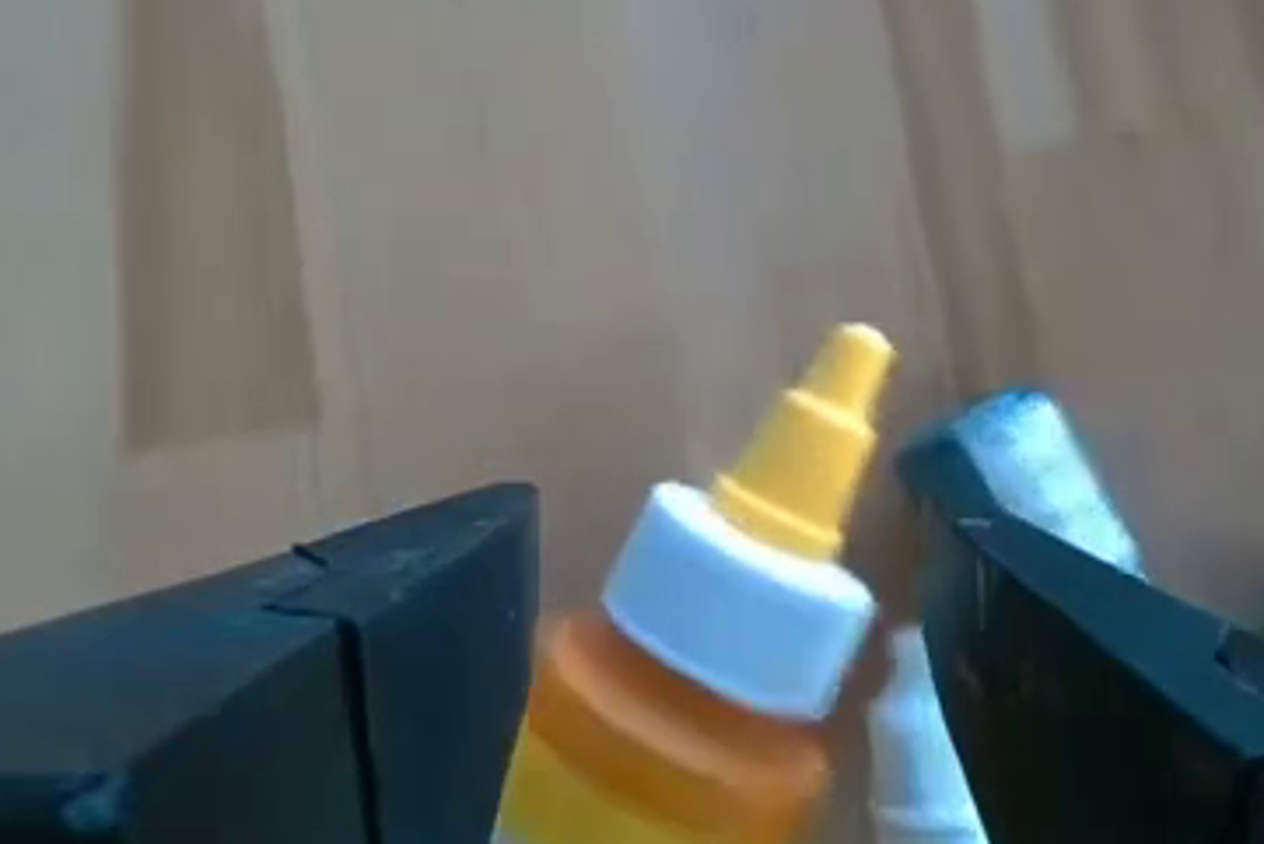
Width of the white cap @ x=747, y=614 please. 1.5 centimetres
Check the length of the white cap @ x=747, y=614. 2.6 centimetres
